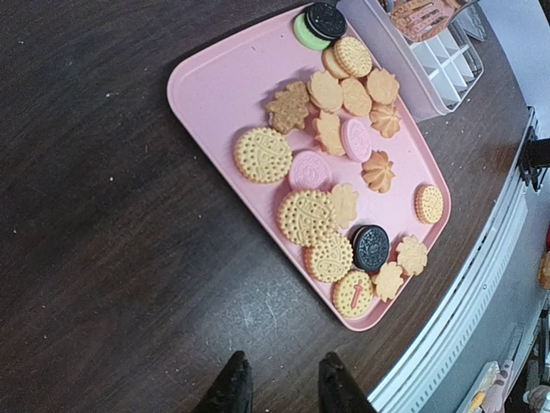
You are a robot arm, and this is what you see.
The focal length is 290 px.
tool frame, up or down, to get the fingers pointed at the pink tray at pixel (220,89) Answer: It's up.
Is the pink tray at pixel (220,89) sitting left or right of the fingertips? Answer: Going by the photo, left.
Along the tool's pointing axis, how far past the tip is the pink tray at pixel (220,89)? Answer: 18.4 centimetres.
